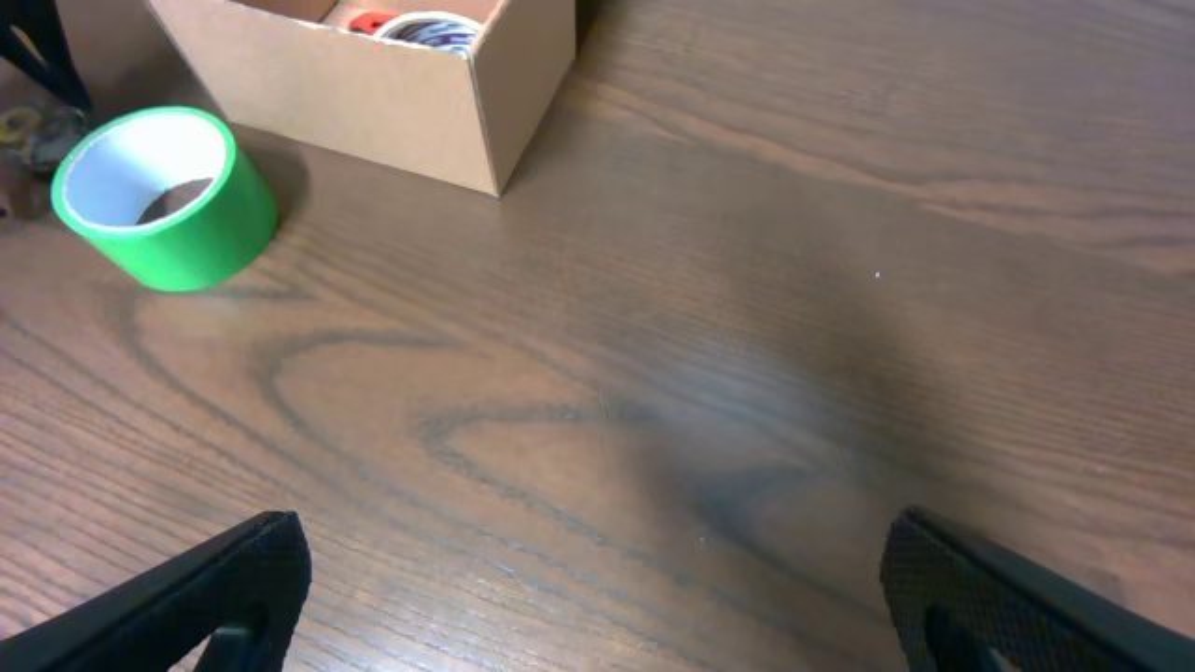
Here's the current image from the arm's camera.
Query: Tap the whitish tape roll at (445,30) on its left side, camera view. Does the whitish tape roll at (445,30) end up farther or closer, relative to the green roll at (168,148)?
Result: farther
Query: If the green roll at (168,148) were knocked straight sideways toward the farther of the photo's left and right edges, which edge would it head for, left or right?
Result: right
